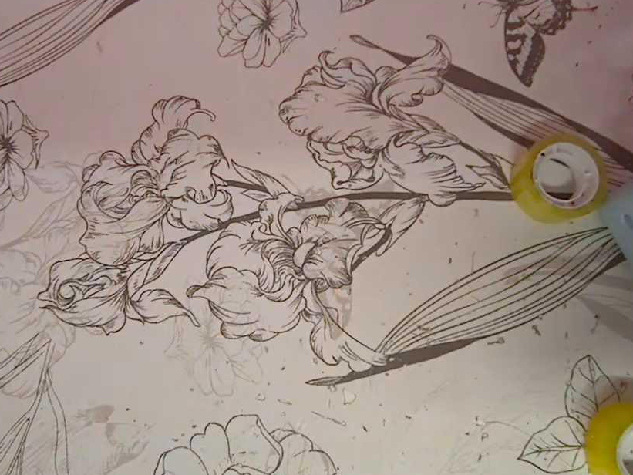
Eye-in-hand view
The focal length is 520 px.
Compute the depth of the spot at pixel (545, 209) in camera coordinates. Give it in inches. Digits only.
Answer: 12.0
Please tell me the depth of the spot at pixel (422, 215) as seen from the camera. Give it in inches. Digits only.
Answer: 12.2
How far does the camera sit from the spot at pixel (90, 167)? Give it in inches. Digits only.
Answer: 11.7
Estimate depth: the spot at pixel (498, 317). Give it in inches. Digits only.
Answer: 12.1
Give me the range from the camera to the spot at pixel (309, 130). Give it in inches. Digits only.
Answer: 12.3
Please report the distance between the lens and the spot at pixel (136, 130). Give it in inches. Digits only.
Answer: 12.0
what depth is the spot at pixel (488, 451) at
Give it in inches. Digits only.
Answer: 11.6
